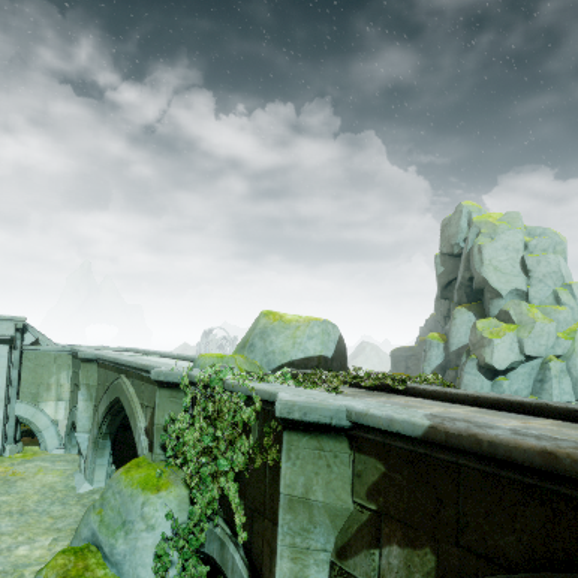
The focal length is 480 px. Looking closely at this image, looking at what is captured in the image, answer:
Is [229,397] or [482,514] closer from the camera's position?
[482,514]

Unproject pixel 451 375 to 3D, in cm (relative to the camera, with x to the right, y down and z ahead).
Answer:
(1404, 768, 4124)

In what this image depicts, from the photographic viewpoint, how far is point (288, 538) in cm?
577

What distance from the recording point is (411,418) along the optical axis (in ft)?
15.6

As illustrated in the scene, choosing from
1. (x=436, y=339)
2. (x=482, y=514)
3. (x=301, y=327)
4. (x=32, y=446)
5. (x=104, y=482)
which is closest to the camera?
(x=482, y=514)

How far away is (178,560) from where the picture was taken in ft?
27.2

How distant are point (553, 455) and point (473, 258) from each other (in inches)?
1638

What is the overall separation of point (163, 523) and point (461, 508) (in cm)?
608

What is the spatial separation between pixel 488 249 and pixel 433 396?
3620cm

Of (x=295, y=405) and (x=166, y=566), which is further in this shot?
(x=166, y=566)

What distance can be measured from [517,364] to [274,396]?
34.4m

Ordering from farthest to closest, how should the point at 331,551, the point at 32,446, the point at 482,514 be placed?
the point at 32,446 → the point at 331,551 → the point at 482,514

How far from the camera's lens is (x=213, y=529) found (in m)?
8.05

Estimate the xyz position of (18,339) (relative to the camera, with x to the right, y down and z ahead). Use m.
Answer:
(-12.15, 2.37, 21.16)

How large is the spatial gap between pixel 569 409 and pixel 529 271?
3659 centimetres

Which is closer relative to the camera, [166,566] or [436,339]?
[166,566]

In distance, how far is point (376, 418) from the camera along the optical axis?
5.11 meters

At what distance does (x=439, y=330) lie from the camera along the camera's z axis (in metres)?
70.5

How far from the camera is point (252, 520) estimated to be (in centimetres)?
728

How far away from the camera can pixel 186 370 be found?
398 inches

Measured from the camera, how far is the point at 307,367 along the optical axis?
13.4 meters

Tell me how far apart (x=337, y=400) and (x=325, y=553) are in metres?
1.87

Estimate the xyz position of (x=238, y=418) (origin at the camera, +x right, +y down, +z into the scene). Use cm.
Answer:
(-80, 210, 747)
